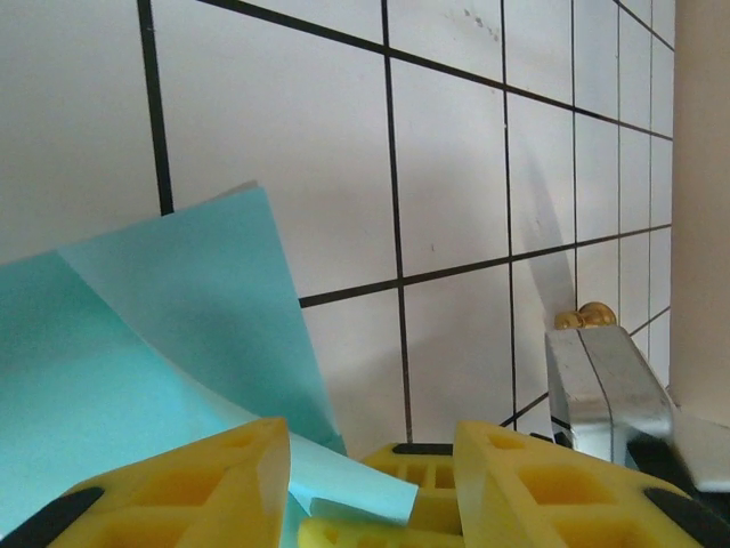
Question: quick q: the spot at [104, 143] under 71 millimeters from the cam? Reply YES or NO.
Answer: NO

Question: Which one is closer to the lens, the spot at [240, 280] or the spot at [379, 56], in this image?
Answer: the spot at [240, 280]

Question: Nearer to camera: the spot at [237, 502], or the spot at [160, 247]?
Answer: the spot at [237, 502]

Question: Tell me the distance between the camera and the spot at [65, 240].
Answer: 115 millimeters

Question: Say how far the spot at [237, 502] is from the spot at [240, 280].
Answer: 96 millimeters

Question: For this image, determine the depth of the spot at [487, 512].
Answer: 72 millimeters

